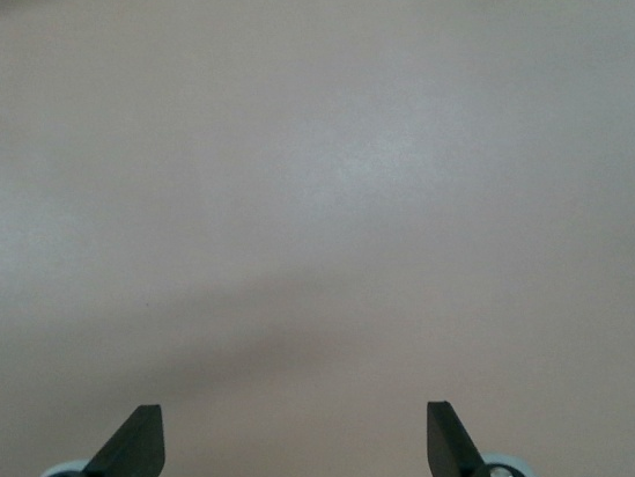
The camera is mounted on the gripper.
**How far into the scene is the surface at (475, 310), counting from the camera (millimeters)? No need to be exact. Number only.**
653

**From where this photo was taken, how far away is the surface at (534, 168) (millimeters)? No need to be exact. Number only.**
635

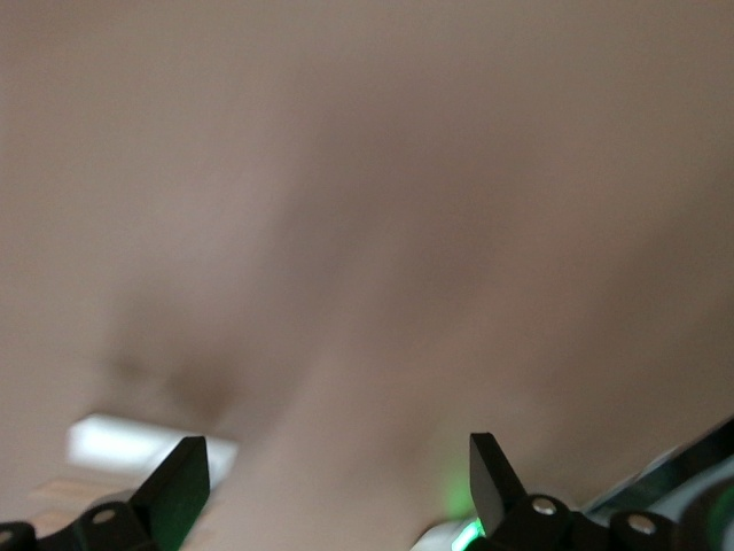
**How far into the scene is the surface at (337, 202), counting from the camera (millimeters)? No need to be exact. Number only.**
499

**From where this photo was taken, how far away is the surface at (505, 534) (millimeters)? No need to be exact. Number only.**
95

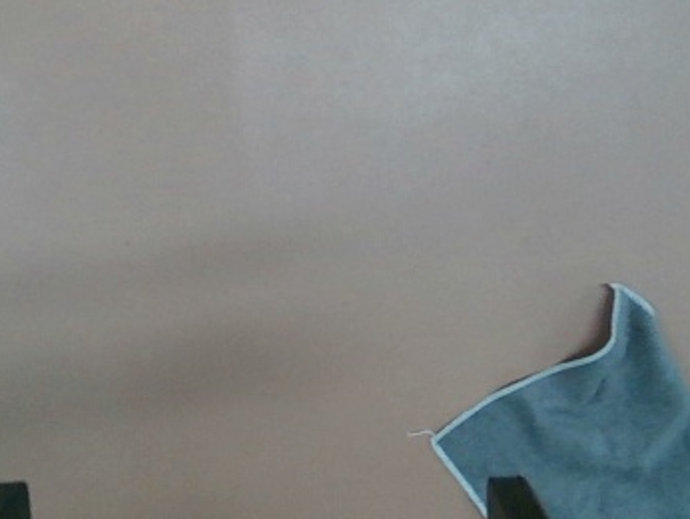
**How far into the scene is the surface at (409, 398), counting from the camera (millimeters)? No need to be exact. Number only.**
668

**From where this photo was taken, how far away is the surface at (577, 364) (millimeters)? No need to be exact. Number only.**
656

